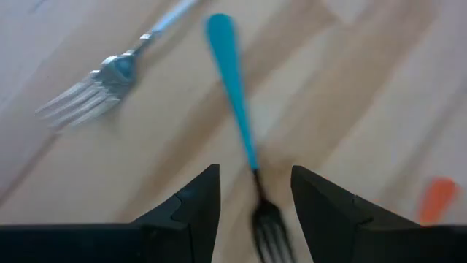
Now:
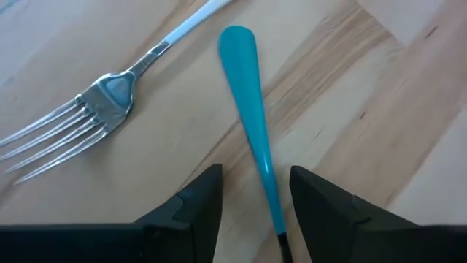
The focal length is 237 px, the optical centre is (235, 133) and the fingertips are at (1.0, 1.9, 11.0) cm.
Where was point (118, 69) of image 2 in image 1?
[122, 50]
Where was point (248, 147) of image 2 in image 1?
[228, 103]
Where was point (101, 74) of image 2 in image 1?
[108, 56]
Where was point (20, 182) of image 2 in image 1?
[59, 133]
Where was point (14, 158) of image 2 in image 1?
[54, 117]
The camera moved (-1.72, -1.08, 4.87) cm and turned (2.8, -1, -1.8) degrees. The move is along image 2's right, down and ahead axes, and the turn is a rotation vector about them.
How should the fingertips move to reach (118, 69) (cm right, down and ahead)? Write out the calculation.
Match in image 1: (122, 50)
Lens distortion: too large to triangulate
Depth ~ 9.8 cm
Right of the camera = (x - centre x) * depth / focal length = (118 - 235) * 9.8 / 237 = -4.8 cm
Down from the camera = (y - centre y) * depth / focal length = (69 - 133) * 9.8 / 237 = -2.6 cm
From the fingertips = (right, down, depth) - fingertips = (-4.8, -2.6, 9.8) - (1.0, 1.9, 11.0) = (-5.8, -4.5, -1.2) cm
If I closed now, would that point be between the fingertips? no
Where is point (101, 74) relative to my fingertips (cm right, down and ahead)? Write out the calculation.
Match in image 1: (108, 56)
Lens distortion: small
Without the rotation = (108, 56) rotated by (-2.8, 1, 1.8) degrees = (117, 65)
Disparity in x = 117 - 101 = 16 px
Pixels from centre = 117 - 235 = -118 px
Depth = (focal length * move right - pixels from centre * move ahead) / disparity = (237 * (-1.72) - (-118) * 4.87) / 16 = (-407.64 - (-574.66)) / 16 = 167.02 / 16 = 10.4 cm
Right of the camera = (x - centre x) * depth / focal length = (101 - 235) * 10.4 / 237 = -5.9 cm
Down from the camera = (y - centre y) * depth / focal length = (74 - 133) * 10.4 / 237 = -2.6 cm
From the fingertips = (right, down, depth) - fingertips = (-5.9, -2.6, 10.4) - (1.0, 1.9, 11.0) = (-6.9, -4.5, -0.6) cm
If I closed now, would that point be between the fingertips? no
